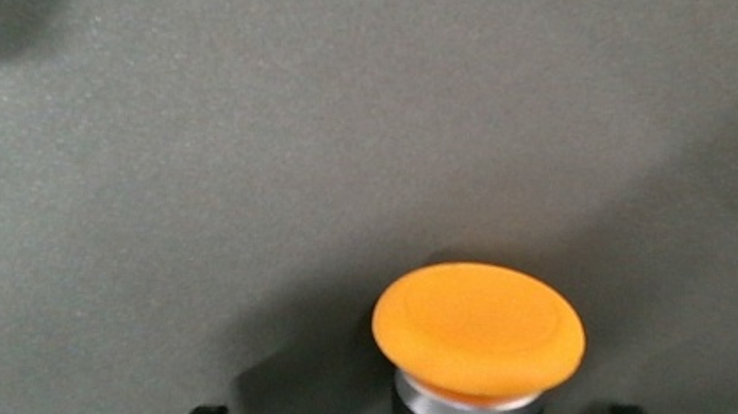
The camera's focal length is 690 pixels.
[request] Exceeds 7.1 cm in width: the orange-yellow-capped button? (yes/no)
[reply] no
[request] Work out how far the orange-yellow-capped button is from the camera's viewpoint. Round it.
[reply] 12 cm
